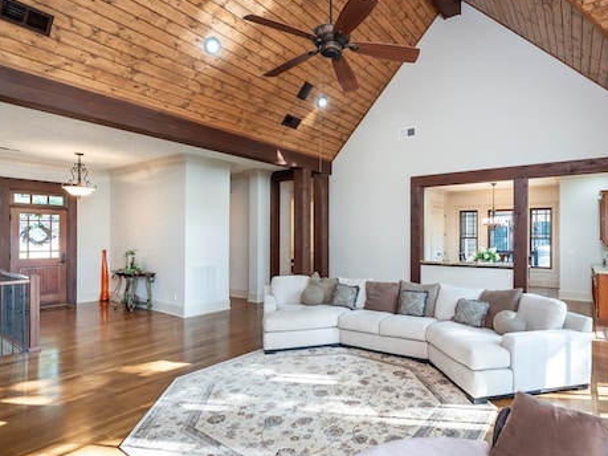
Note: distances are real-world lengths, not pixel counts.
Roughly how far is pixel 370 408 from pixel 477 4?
578cm

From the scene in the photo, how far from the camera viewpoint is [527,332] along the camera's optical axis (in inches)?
140

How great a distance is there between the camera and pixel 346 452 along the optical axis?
2617 millimetres

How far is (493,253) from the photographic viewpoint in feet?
23.4

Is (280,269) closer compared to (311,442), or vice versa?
(311,442)

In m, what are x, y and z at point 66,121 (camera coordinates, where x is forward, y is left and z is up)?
(5.24, 2.97, 1.36)

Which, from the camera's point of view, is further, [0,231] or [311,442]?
[0,231]

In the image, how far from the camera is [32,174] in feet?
27.1

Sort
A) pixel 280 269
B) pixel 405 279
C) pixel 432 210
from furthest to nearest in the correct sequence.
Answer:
1. pixel 432 210
2. pixel 280 269
3. pixel 405 279

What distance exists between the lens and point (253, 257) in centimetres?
867

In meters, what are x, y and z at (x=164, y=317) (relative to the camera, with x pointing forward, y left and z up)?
(7.21, 2.43, -1.59)

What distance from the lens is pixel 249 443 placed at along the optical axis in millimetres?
2822

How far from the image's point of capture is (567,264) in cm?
786

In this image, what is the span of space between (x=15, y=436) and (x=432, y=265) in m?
5.62

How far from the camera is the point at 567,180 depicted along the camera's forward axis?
7.77m

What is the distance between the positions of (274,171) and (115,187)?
3.59 meters

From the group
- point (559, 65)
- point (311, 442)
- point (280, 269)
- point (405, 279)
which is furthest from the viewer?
point (280, 269)

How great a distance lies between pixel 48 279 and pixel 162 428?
672cm

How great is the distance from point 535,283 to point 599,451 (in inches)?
373

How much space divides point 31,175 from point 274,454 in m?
8.02

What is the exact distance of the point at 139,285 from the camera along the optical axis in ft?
27.0

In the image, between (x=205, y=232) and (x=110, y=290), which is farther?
(x=110, y=290)

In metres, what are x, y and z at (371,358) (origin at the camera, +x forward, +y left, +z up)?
(4.56, -0.83, -1.57)
